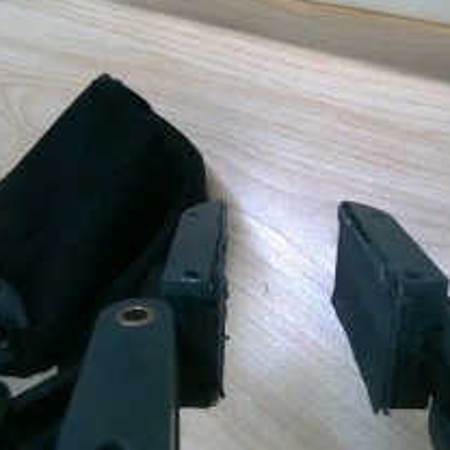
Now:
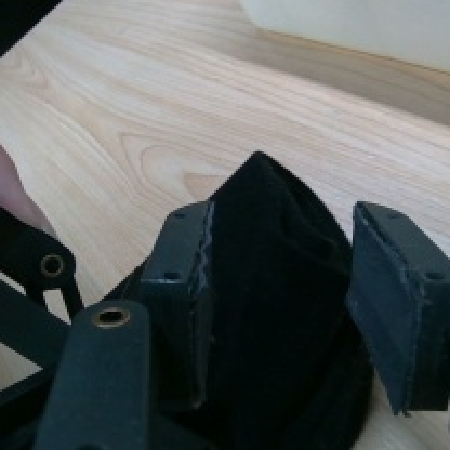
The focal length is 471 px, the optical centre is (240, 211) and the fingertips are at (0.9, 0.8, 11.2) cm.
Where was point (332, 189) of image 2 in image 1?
[196, 111]
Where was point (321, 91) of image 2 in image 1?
[190, 26]
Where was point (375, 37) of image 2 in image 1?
out of view
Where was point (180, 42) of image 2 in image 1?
out of view
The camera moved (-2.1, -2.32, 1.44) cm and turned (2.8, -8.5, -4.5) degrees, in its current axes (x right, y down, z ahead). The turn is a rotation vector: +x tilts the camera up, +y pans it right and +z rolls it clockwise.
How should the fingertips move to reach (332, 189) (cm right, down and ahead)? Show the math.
Match in image 1: (196, 111)
Lens distortion: small
Without the rotation = (196, 111) rotated by (-2.8, 8.5, 4.5) degrees = (273, 135)
Shift in x = 273 − 332 = -59 px
Pixels from centre = 273 − 240 = 33 px
Depth = (focal length × move right − pixels from centre × move ahead) / shift = (471 × (-2.1) − 33 × 1.44) / (-59) = (-989.1 − 47.52) / (-59) = -1036.62 / (-59) = 17.6 cm
Right of the camera = (x − centre x) × depth / focal length = (332 − 240) × 17.6 / 471 = 3.4 cm
Down from the camera = (y − centre y) × depth / focal length = (189 − 211) × 17.6 / 471 = -0.8 cm
Offset = (right, down, depth) − fingertips = (3.4, -0.8, 17.6) − (0.9, 0.8, 11.2) = (2.5, -1.6, 6.4) cm
If I closed now, would that point be between the fingertips? no
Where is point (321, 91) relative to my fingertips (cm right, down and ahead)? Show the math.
Match in image 1: (190, 26)
Lens distortion: small
Without the rotation = (190, 26) rotated by (-2.8, 8.5, 4.5) degrees = (274, 52)
Shift in x = 274 − 321 = -47 px
Pixels from centre = 274 − 240 = 34 px
Depth = (focal length × move right − pixels from centre × move ahead) / shift = (471 × (-2.1) − 34 × 1.44) / (-47) = (-989.1 − 48.96) / (-47) = -1038.06 / (-47) = 22.1 cm
Right of the camera = (x − centre x) × depth / focal length = (321 − 240) × 22.1 / 471 = 3.8 cm
Down from the camera = (y − centre y) × depth / focal length = (91 − 211) × 22.1 / 471 = -5.6 cm
Offset = (right, down, depth) − fingertips = (3.8, -5.6, 22.1) − (0.9, 0.8, 11.2) = (2.9, -6.4, 10.9) cm
If I closed now, would that point be between the fingertips? no
